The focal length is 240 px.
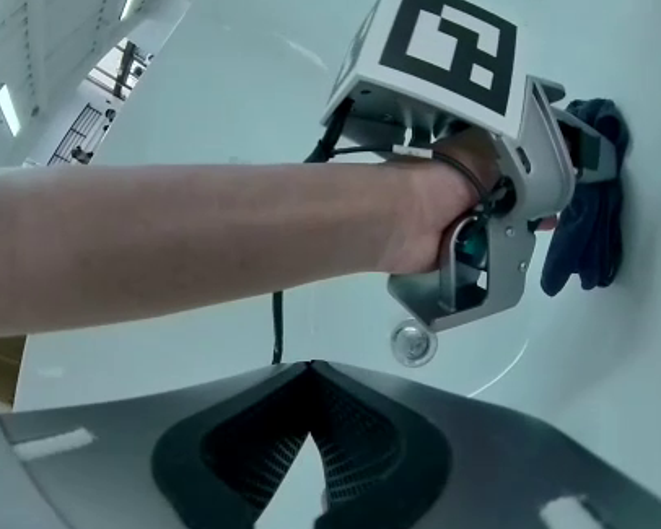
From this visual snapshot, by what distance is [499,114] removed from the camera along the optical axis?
0.096m

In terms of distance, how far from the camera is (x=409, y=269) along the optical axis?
0.468 ft

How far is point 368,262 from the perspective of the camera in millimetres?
137

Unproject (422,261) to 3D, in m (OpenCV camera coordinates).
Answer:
(0.054, -0.001, 0.140)

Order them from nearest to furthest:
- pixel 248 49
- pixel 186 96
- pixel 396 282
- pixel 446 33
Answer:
pixel 446 33 → pixel 396 282 → pixel 186 96 → pixel 248 49

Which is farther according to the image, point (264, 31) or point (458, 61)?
point (264, 31)

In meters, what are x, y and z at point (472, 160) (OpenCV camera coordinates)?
(0.080, -0.056, 0.119)

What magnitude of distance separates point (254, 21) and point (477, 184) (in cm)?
74.1

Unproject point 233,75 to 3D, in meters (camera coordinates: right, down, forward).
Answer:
(-0.218, -0.431, 0.439)

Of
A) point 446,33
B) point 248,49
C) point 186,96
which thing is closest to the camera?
point 446,33

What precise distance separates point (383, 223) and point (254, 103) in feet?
1.722

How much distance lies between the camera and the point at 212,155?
39.8 cm

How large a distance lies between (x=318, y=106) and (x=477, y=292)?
24.95 inches

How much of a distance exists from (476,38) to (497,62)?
0.017 m

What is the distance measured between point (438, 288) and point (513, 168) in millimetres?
82

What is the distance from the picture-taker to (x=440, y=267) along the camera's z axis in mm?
141

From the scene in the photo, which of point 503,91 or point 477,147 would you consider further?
point 477,147

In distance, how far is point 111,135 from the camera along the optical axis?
0.868ft

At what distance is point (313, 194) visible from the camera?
123 millimetres

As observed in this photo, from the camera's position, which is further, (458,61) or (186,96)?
(186,96)

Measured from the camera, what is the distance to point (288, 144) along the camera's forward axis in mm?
524

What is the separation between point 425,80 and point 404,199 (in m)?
0.061

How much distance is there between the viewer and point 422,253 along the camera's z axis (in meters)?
0.138
